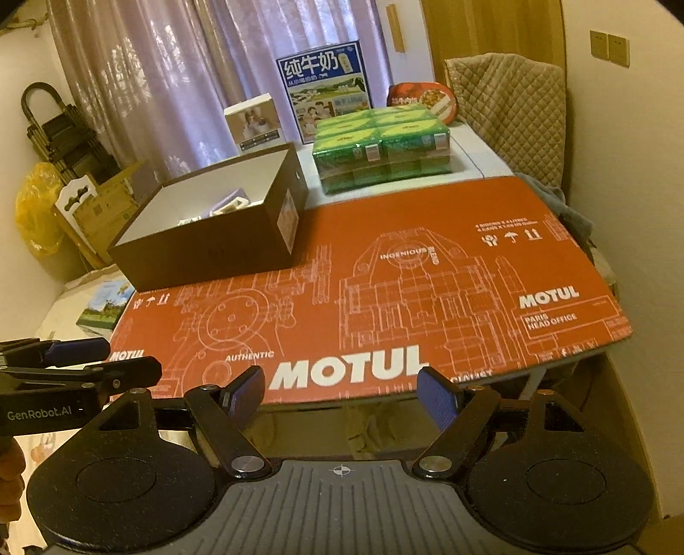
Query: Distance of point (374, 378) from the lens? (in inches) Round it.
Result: 13 inches
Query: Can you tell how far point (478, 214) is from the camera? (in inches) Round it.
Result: 19 inches
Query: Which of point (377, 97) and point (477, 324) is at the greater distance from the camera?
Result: point (377, 97)
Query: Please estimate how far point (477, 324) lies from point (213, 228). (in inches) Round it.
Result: 15 inches
